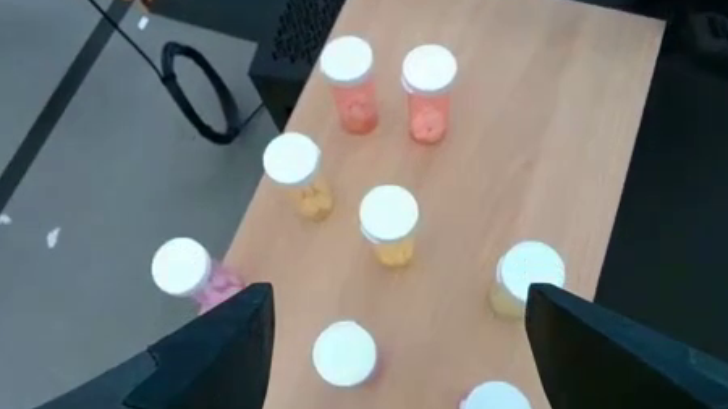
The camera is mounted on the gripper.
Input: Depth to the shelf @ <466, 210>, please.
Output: 29.4 centimeters
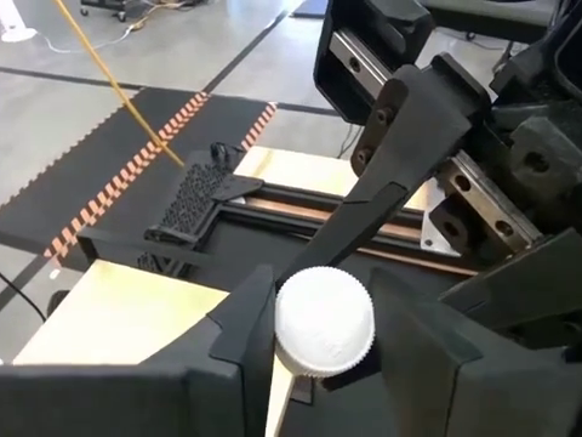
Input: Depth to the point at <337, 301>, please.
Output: 9.7 centimeters
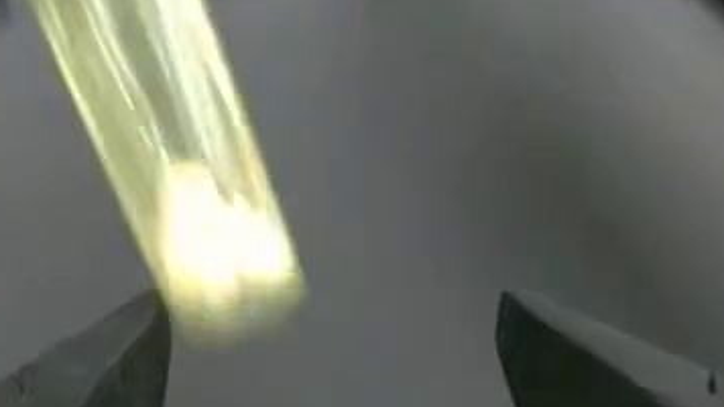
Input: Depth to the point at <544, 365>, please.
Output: 9.4 centimeters
